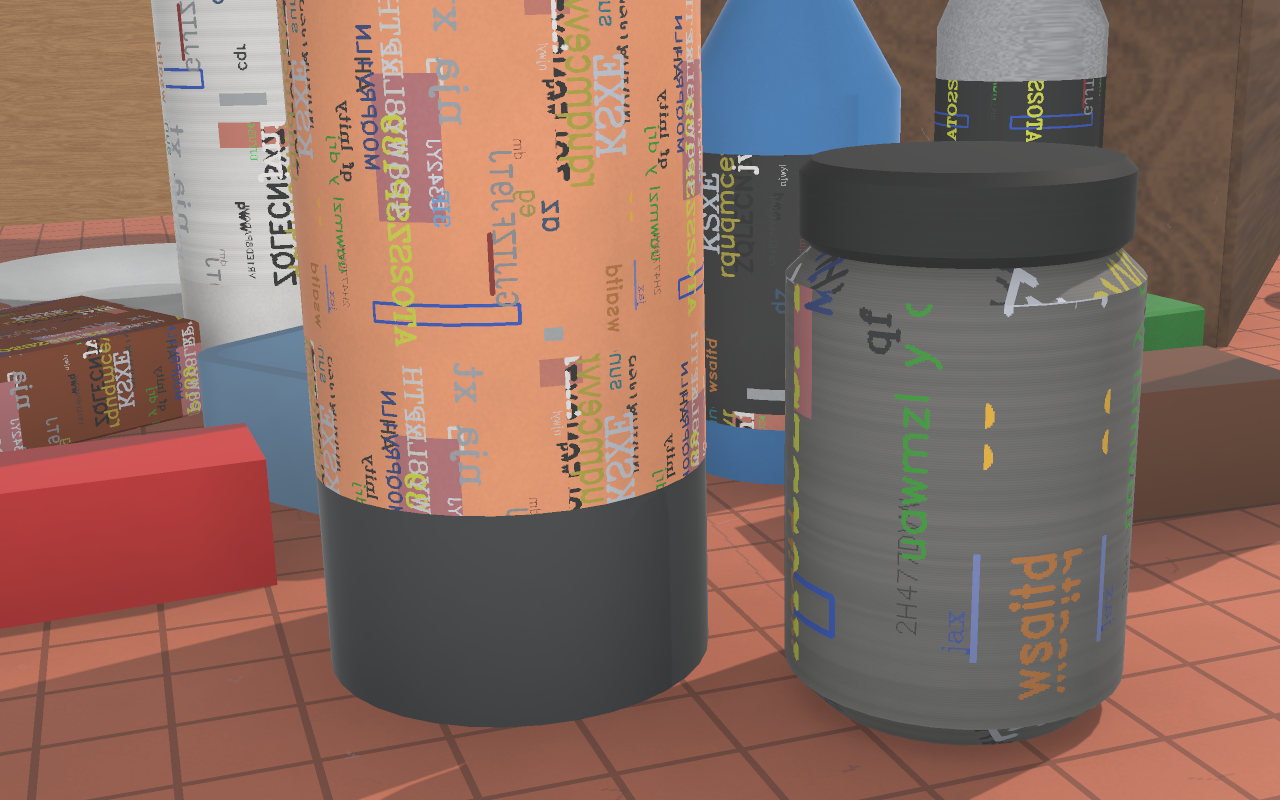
1. Report the depth value at the surface at [26, 321].
1) 19.1 inches
2) 9.7 inches
1) 19.1 inches
2. Report the depth value at the jar at pixel [962, 434].
1) 33.2 inches
2) 9.5 inches
3) 14.4 inches
4) 21.9 inches
2) 9.5 inches
3. Report the depth value at the surface at [978, 581].
1) 9.7 inches
2) 14.6 inches
1) 9.7 inches
4. Report the depth value at the surface at [552, 366].
1) 22.1 inches
2) 4.6 inches
3) 10.1 inches
3) 10.1 inches
5. Report the depth value at the surface at [259, 268].
1) 18.9 inches
2) 10.2 inches
1) 18.9 inches
6. Report the depth value at the surface at [542, 161].
1) 2.3 inches
2) 20.2 inches
3) 4.7 inches
4) 9.7 inches
4) 9.7 inches
